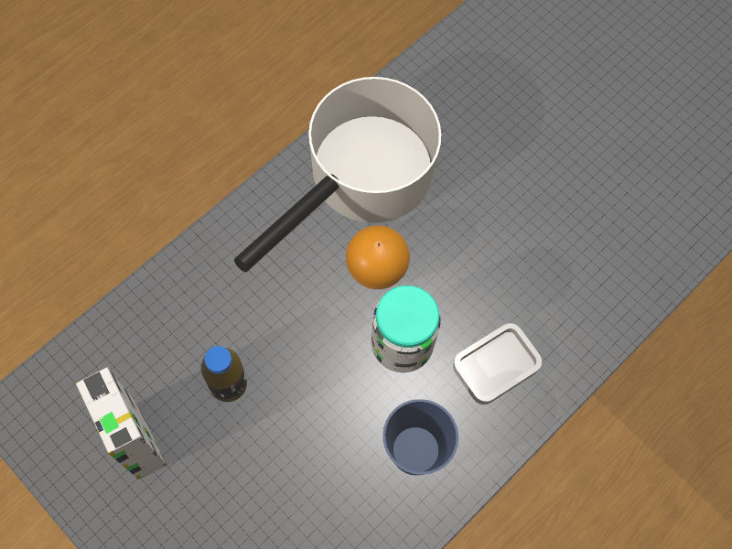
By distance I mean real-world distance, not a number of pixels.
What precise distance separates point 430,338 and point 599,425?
3.088 ft

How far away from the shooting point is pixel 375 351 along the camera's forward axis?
119.9cm

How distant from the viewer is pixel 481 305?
4.117ft

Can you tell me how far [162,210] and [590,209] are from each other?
1091mm

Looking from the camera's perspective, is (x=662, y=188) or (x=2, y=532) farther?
(x=2, y=532)

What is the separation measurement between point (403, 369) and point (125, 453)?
0.351 metres

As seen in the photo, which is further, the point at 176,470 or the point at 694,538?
the point at 694,538

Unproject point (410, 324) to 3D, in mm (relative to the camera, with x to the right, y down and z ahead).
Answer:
(52, 58, 1122)

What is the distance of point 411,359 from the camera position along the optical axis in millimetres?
1159

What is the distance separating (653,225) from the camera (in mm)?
1303

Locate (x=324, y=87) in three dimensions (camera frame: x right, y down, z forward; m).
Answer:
(-0.096, -0.432, 2.227)

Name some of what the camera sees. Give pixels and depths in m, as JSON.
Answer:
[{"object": "pot", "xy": [364, 155], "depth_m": 1.327}, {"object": "jar", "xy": [404, 328], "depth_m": 1.120}]

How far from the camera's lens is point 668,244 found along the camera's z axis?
50.90 inches

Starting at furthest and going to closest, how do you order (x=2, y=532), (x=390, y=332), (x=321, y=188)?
(x=2, y=532), (x=321, y=188), (x=390, y=332)

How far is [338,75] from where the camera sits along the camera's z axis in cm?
224.0

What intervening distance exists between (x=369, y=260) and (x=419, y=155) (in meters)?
0.210

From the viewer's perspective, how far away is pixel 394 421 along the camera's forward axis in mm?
1138

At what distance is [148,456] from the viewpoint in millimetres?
1097
